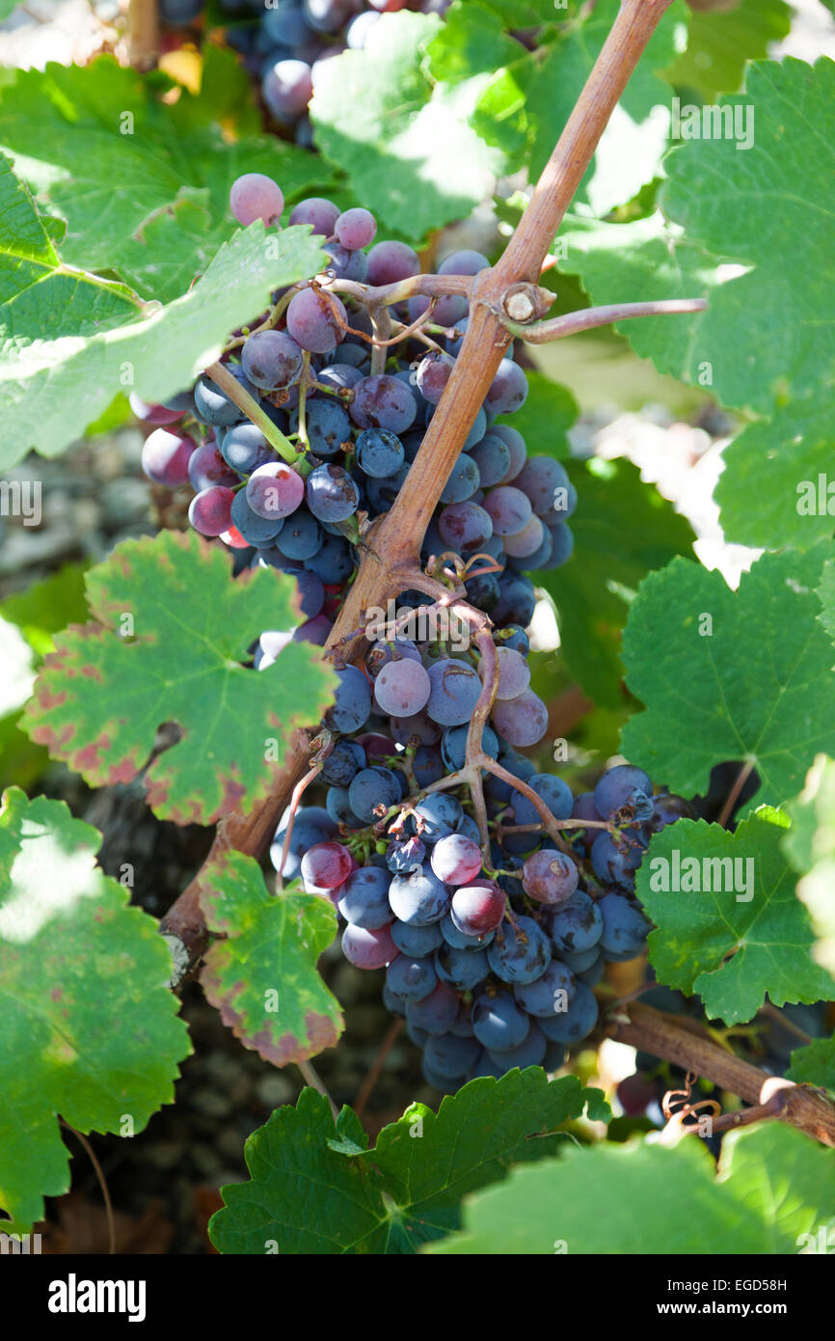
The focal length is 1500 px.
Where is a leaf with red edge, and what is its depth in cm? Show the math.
Position in the image: (178, 679)
Endpoints: (40, 676), (334, 684)
Size in pixels = √((334 − 40)² + (684 − 676)²) = 294 px
True size ≈ 7.0 cm
Distance = focal length × true size ÷ size in pixels = 1500 × 7.0 ÷ 294 = 35.7 cm
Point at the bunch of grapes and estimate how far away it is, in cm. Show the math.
Position in the image: (416, 677)
Endpoints: (268, 181), (536, 1059)
Size in pixels = √((536 − 268)² + (1059 − 181)²) = 918 px
True size ≈ 25.0 cm
Distance = focal length × true size ÷ size in pixels = 1500 × 25.0 ÷ 918 = 40.8 cm
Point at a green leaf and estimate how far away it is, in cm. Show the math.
Position in the image: (390, 1171)
Endpoints: (210, 1224), (600, 1099)
Size in pixels = √((600 − 210)² + (1224 − 1099)²) = 410 px
True size ≈ 10.9 cm
Distance = focal length × true size ÷ size in pixels = 1500 × 10.9 ÷ 410 = 39.9 cm
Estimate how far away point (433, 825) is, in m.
0.388
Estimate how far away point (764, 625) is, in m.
0.453
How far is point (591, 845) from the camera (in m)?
0.436
